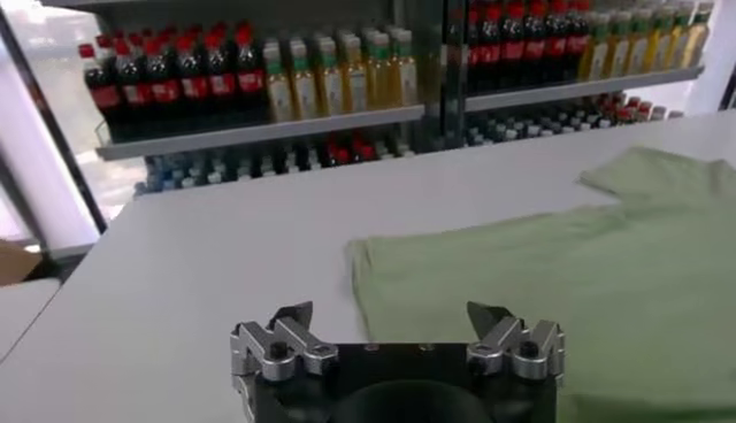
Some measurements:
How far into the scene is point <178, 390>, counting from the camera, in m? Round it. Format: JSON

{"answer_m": 0.27}

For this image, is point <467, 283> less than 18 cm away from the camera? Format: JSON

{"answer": false}

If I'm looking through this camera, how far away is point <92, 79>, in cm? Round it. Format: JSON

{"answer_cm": 91}

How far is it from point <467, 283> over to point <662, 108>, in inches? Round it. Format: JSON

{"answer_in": 58}

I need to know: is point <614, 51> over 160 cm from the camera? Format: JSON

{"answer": false}

